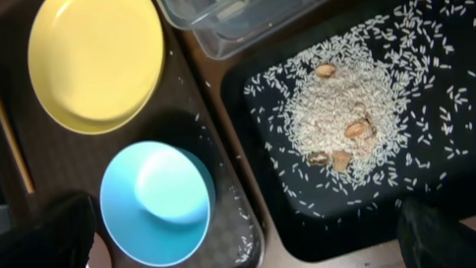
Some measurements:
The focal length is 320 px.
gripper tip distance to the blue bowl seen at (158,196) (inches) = 11
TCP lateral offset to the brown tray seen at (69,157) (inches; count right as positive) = -8
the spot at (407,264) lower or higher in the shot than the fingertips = lower
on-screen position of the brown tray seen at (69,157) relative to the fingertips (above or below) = above
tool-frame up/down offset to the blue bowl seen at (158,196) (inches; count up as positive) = -6
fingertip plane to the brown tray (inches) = 10
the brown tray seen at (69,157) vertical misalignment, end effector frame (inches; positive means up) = -6
